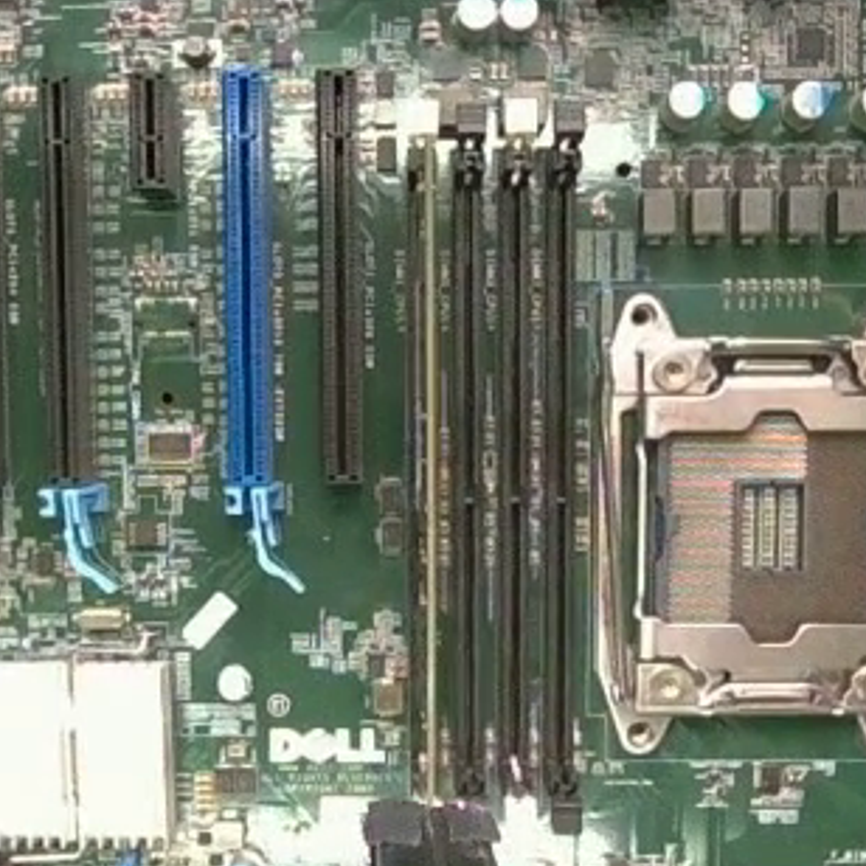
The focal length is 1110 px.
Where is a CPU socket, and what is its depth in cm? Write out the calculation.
Pixel: (766, 501)
Edges: (768, 341), (768, 712)
Apparent span = 712 - 341 = 371 px
Real span ≈ 8.3 cm
Depth = focal length × real span / apparent span = 1110 × 8.3 / 371 = 24.8 cm
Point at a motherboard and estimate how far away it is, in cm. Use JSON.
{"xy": [459, 257], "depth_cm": 24.7}
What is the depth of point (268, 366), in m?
0.25
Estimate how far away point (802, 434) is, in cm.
24.7
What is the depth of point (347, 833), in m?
0.26
